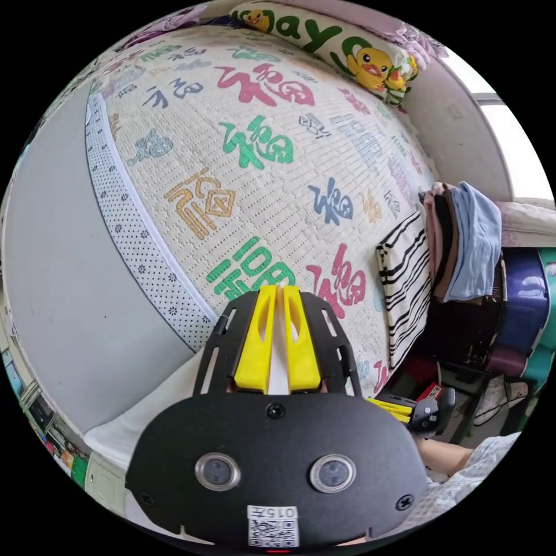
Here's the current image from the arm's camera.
Q1. What is the depth value of the spot at (x=321, y=143)?
A1. 23.1 cm.

Q2. Which is nearer to us in this shot, the spot at (x=372, y=339) or the spot at (x=168, y=278)?
A2. The spot at (x=168, y=278).

Q3. I'd like the distance from the camera to the spot at (x=163, y=380).
A3. 16.7 cm.

Q4. what is distance between the spot at (x=361, y=307) and the spot at (x=321, y=143)
A4. 32.5 cm.

Q5. What's the distance to the spot at (x=392, y=194) from the camera position?
A5. 31.4 cm.

Q6. The spot at (x=361, y=307) is how far from the camera?
A6. 29.3 cm.

Q7. Estimate how far from the lens the spot at (x=136, y=298) is.
A7. 15.2 cm.

